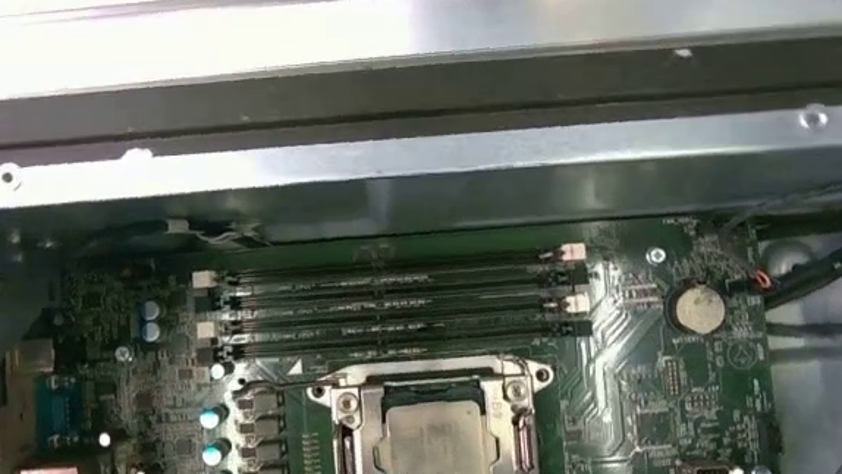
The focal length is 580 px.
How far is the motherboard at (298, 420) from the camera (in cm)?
23.2
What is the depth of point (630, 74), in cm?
9.7
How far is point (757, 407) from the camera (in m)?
0.241
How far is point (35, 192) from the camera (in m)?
0.100
